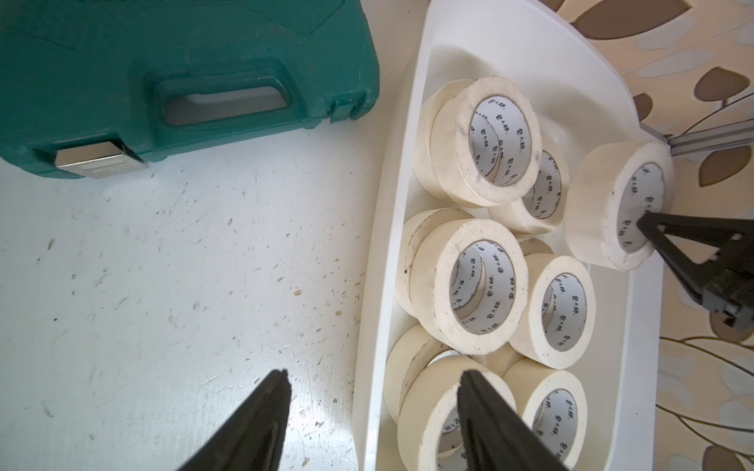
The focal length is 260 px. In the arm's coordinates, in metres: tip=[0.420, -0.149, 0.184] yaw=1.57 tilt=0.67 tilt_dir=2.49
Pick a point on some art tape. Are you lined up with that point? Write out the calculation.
Art tape: pixel (432, 285)
Going straight down, the gripper lands at: (298, 301)
Gap right in the image: about 0.094 m
Gap up in the image: about 0.017 m
Image right, in the arm's axes = (cos(yaw), sin(yaw)) = (cos(1.57), sin(1.57)) = (0.001, 1.000)
Image up, in the arm's axes = (-sin(yaw), cos(yaw)) = (-1.000, 0.001)
Move = gap right * image right + gap up * image up = 0.094 * (0.001, 1.000) + 0.017 * (-1.000, 0.001) = (-0.017, 0.094) m
Target = tip + move = (0.420, -0.149) + (-0.017, 0.094) = (0.403, -0.055) m
Length of the move = sqrt((-0.017)^2 + 0.094^2) = 0.096 m
Lined up (within 0.02 m)? 0.096 >= 0.02, so no
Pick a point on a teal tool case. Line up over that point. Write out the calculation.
Teal tool case: pixel (122, 61)
Going straight down, the gripper lands at: (298, 301)
Gap right in the image: about -0.111 m
Gap up in the image: about 0.148 m
Image right, in the arm's axes = (cos(yaw), sin(yaw)) = (cos(1.57), sin(1.57)) = (0.001, 1.000)
Image up, in the arm's axes = (-sin(yaw), cos(yaw)) = (-1.000, 0.001)
Move = gap right * image right + gap up * image up = -0.111 * (0.001, 1.000) + 0.148 * (-1.000, 0.001) = (-0.148, -0.111) m
Target = tip + move = (0.420, -0.149) + (-0.148, -0.111) = (0.272, -0.260) m
Length of the move = sqrt((-0.148)^2 + (-0.111)^2) = 0.185 m
Lined up already (within 0.02 m)? 0.185 >= 0.02, so no
